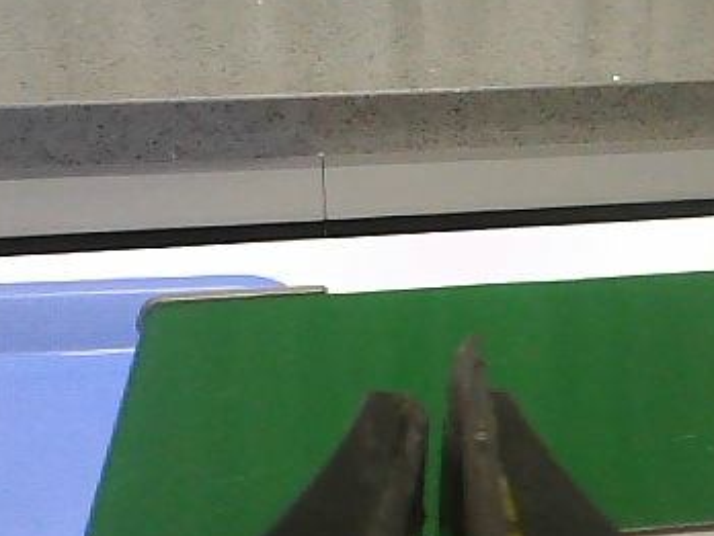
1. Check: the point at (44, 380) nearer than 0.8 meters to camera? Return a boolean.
True
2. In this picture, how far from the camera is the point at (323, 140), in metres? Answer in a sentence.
I'd say 0.594 meters.
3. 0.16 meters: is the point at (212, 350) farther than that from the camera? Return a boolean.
True
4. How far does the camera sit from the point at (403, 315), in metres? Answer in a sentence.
I'd say 0.426 meters.
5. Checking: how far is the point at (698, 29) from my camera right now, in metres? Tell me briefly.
Roughly 0.661 meters.
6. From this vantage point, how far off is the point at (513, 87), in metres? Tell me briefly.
About 0.582 meters from the camera.
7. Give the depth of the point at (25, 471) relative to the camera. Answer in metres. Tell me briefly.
Depth: 0.453 meters.
